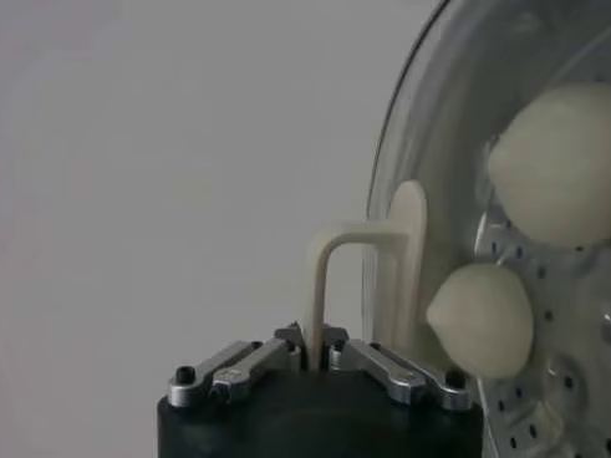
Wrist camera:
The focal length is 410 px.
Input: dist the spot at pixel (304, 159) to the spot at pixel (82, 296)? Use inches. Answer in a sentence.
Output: The distance of the spot at pixel (304, 159) from the spot at pixel (82, 296) is about 12.7 inches.
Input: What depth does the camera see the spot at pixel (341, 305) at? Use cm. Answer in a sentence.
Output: In camera coordinates, the spot at pixel (341, 305) has a depth of 52.9 centimetres.
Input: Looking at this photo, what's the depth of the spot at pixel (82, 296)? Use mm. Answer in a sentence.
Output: The distance from the camera to the spot at pixel (82, 296) is 496 millimetres.
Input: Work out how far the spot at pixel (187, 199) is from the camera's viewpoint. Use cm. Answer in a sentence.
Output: The distance between the lens and the spot at pixel (187, 199) is 49.7 centimetres.
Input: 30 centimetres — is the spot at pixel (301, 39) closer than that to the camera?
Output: no
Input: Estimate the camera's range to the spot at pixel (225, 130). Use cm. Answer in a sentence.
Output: The z-distance from the camera to the spot at pixel (225, 130) is 49.4 centimetres.
